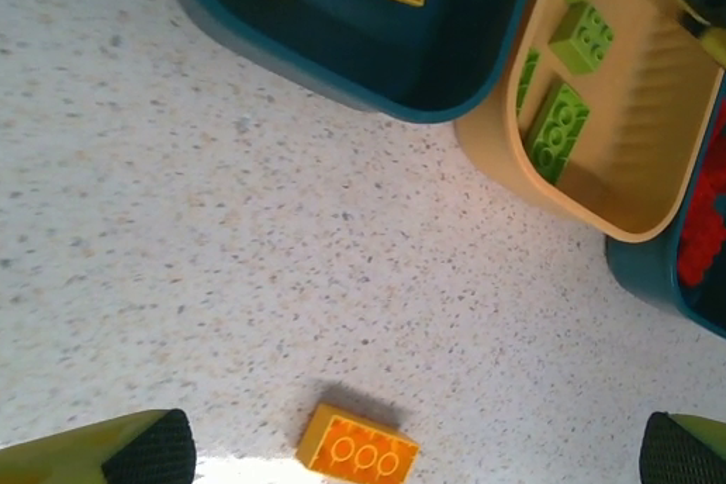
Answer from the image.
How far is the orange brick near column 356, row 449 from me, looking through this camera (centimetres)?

29.7 cm

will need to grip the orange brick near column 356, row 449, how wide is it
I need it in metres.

0.034 m

